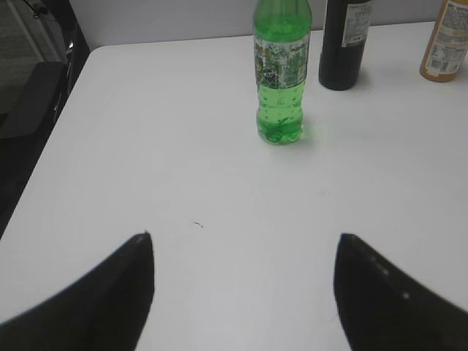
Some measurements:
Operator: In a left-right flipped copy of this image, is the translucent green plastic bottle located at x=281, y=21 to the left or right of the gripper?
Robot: Left.
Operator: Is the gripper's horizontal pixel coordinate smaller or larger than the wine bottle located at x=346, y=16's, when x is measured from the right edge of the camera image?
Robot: Larger.
